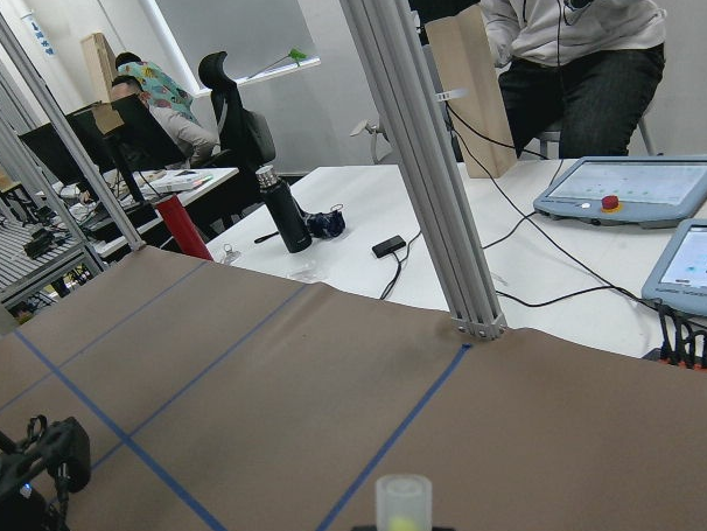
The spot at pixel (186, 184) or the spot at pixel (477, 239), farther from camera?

spot at pixel (186, 184)

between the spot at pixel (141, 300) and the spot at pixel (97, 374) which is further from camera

spot at pixel (141, 300)

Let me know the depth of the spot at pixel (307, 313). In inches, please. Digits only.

36.5

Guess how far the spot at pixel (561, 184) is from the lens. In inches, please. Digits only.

44.7

